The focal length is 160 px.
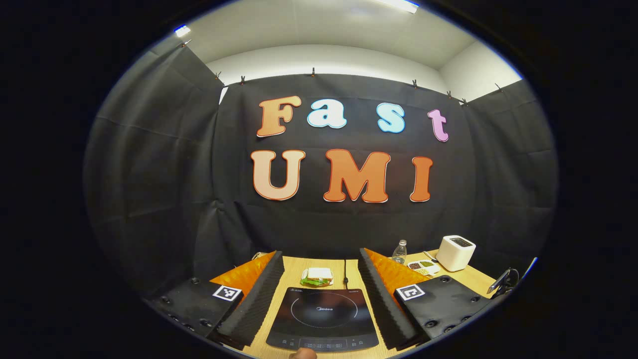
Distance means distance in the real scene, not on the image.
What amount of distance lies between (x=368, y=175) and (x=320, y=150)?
30.4cm

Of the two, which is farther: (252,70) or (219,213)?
(252,70)

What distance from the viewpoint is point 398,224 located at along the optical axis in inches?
31.14

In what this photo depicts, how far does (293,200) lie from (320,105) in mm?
646

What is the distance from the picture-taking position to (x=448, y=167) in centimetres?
78.8

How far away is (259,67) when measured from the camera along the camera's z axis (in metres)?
0.967

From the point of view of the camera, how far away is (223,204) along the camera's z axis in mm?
826

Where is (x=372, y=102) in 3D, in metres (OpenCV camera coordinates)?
(0.332, -0.539, 0.840)

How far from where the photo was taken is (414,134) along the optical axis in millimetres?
811

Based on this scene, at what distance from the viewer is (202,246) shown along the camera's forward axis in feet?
1.989

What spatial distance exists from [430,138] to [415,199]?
453 mm

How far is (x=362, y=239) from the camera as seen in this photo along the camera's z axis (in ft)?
2.695

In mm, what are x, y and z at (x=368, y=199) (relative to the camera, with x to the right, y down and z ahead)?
(271, 121, 824)

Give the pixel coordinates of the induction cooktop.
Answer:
[323, 319]

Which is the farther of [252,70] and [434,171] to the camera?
[252,70]

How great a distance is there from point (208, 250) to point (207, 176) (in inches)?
18.70

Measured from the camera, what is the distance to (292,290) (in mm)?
437
